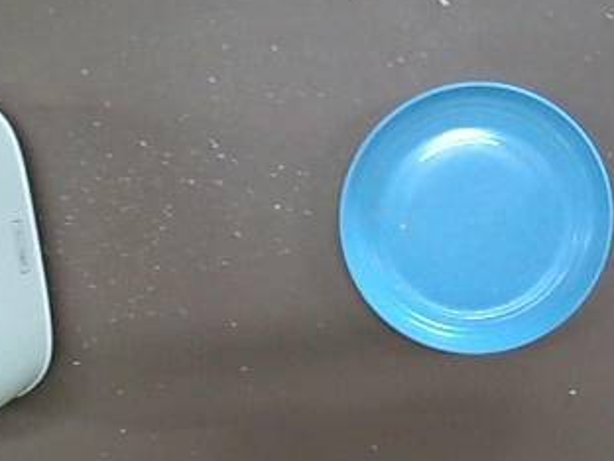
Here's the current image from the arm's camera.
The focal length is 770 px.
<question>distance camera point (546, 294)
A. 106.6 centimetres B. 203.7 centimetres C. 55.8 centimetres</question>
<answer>C</answer>
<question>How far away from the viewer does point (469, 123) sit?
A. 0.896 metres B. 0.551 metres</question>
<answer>B</answer>
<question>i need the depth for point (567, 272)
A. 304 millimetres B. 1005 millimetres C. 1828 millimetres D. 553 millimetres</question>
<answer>D</answer>
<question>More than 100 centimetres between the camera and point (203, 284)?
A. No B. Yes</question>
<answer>A</answer>
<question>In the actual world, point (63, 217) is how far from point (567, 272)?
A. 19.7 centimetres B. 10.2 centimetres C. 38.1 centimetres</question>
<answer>C</answer>
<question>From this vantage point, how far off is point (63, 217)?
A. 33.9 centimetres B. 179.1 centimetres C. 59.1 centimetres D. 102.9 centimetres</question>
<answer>C</answer>
